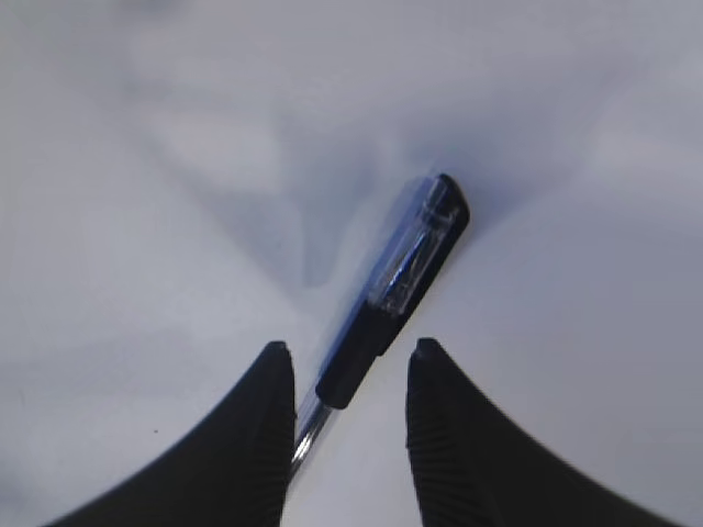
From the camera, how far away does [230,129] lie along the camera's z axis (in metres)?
0.131

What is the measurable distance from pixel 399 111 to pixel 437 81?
1.1cm

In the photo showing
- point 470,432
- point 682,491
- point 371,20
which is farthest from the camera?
point 682,491

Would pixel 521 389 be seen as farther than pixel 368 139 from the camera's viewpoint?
Yes

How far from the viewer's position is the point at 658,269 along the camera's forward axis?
0.146 meters

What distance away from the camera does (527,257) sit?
14.4cm

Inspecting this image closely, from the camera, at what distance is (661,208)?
14.1cm

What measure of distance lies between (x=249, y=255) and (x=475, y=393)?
72 millimetres

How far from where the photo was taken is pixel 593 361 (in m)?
0.154

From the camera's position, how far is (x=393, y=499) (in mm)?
166

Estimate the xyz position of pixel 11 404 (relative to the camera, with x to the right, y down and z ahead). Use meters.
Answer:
(-0.096, 0.046, 0.153)

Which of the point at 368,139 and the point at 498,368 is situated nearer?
the point at 368,139

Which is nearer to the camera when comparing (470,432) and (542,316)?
(470,432)

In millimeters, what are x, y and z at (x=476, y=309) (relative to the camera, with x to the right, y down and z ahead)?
(33, 18, 148)

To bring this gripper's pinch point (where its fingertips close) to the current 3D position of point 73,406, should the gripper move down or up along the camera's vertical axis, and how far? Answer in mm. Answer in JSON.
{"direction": "down", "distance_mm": 21}

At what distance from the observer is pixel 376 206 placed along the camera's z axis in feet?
0.453

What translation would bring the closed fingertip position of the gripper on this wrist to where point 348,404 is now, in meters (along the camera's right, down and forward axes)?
(0.000, 0.019, 0.026)

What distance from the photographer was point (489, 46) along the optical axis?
0.127 metres

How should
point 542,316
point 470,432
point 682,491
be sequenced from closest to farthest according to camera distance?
point 470,432, point 542,316, point 682,491

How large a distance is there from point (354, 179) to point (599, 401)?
9.7cm

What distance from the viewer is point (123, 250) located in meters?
0.140

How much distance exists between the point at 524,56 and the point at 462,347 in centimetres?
7.8

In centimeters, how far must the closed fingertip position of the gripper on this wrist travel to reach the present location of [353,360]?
2.3

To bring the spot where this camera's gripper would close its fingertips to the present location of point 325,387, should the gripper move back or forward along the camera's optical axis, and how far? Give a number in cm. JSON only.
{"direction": "forward", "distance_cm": 2.4}

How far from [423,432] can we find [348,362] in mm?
47

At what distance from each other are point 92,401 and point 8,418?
2.5 centimetres

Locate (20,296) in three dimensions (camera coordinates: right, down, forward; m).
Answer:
(-0.088, 0.014, 0.143)
